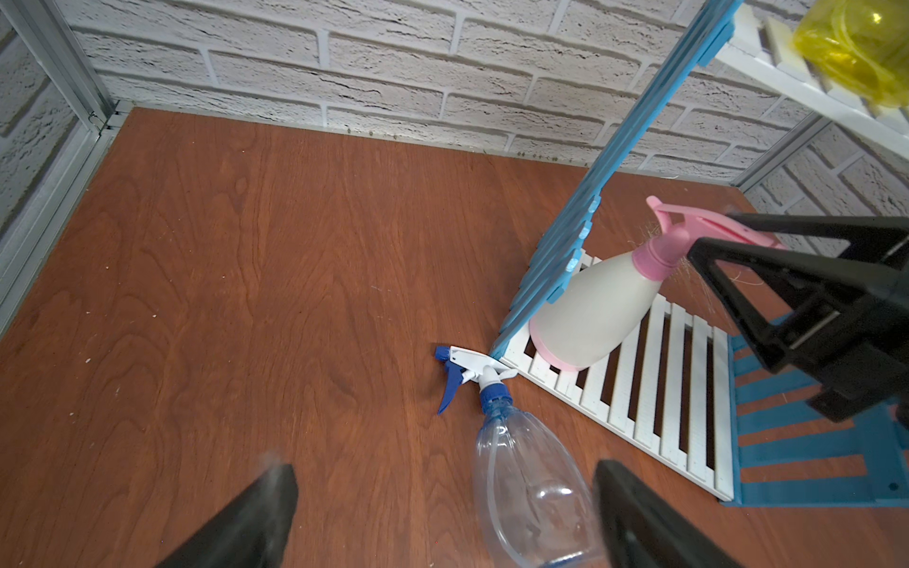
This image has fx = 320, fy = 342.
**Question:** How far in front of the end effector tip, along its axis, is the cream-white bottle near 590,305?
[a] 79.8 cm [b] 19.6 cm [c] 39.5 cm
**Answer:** b

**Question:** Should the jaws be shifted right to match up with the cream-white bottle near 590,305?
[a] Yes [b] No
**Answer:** a

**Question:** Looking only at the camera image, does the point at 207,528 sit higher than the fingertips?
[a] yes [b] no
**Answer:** b

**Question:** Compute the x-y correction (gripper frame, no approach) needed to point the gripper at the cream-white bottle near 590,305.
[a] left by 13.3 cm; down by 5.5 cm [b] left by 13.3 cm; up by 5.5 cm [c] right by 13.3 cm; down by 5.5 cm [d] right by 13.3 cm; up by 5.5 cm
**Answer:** c

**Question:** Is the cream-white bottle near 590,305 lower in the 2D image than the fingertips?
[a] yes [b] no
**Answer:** b

